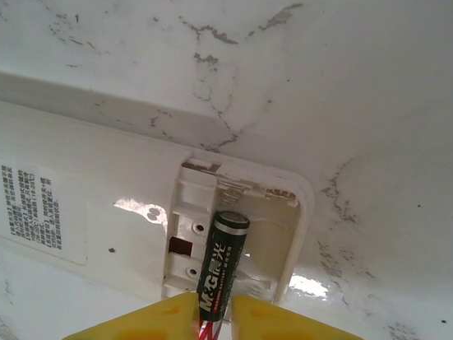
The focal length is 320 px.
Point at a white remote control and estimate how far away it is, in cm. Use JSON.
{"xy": [74, 207], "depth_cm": 9.6}
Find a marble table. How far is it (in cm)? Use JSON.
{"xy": [362, 83], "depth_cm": 7.9}
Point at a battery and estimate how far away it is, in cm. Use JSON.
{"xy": [223, 264], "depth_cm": 9.1}
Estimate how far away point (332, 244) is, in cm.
9.6
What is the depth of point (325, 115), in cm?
8.4
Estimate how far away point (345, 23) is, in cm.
7.6
